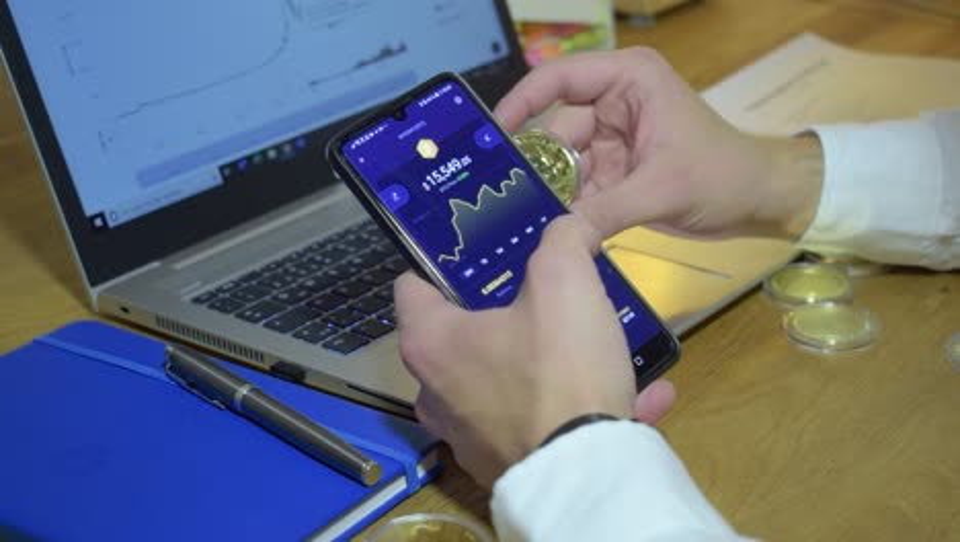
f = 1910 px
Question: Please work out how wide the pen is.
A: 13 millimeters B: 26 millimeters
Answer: A

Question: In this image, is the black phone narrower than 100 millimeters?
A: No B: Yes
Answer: B

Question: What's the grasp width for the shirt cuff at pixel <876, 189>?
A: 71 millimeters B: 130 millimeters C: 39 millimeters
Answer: A

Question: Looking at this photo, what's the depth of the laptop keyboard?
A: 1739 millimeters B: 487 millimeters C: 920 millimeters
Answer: C

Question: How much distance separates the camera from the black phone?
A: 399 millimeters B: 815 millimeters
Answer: B

